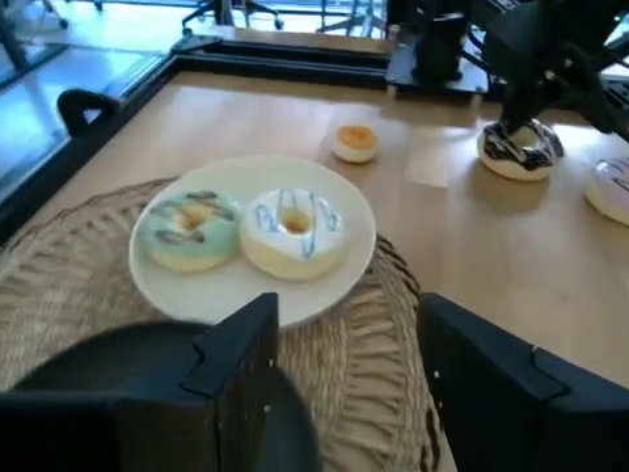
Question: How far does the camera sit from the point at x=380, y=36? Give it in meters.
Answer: Roughly 0.678 meters.

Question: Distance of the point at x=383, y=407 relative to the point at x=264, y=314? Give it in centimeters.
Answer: Roughly 20.6 centimeters.

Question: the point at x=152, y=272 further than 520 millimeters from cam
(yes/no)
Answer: No.

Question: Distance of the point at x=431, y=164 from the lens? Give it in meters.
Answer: Roughly 0.453 meters.

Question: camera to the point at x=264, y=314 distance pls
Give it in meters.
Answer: Roughly 0.089 meters.

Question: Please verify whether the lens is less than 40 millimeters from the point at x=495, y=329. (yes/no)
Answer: No.

